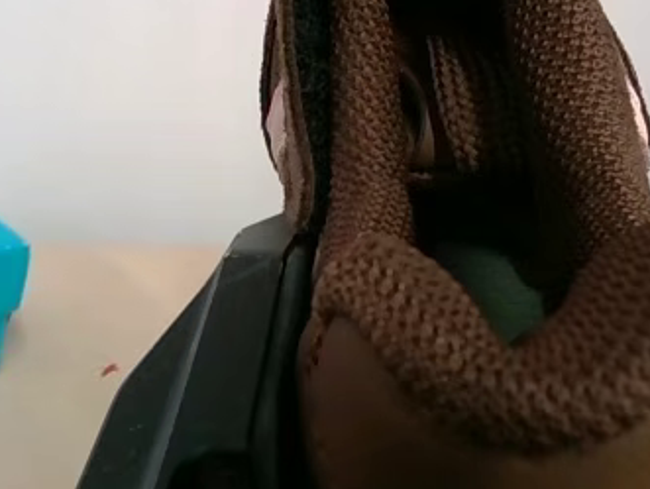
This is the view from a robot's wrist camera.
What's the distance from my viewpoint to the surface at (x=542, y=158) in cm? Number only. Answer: 7.7
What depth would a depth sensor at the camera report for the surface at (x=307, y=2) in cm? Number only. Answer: 8.0
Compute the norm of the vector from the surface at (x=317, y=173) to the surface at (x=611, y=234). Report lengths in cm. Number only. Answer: 3.0
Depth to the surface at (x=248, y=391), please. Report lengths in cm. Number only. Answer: 6.4
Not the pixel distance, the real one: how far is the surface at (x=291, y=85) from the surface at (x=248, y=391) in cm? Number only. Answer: 3.3
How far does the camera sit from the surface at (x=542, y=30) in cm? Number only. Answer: 7.7
